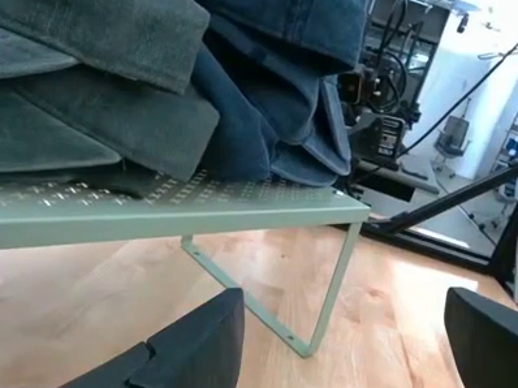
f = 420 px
Prompt: what correction lines the end effector up with the grey fabric at 132,30? horizontal and vertical
In cm, please.
Response: 8.3cm left, 7.4cm up

Prompt: Along the approach axis only, how far from the fingertips to the grey fabric at 132,30, in cm?
Response: About 9.9cm

